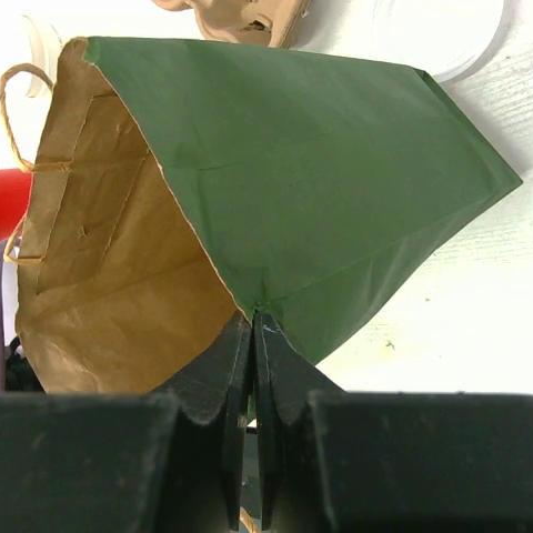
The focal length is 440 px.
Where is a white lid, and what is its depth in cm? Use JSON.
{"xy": [438, 38], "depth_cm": 32.9}
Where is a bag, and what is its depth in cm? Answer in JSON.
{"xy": [290, 182], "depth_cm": 16.5}
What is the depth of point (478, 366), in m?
0.37
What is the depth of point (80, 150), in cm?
20.2
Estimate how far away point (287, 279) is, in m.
0.15
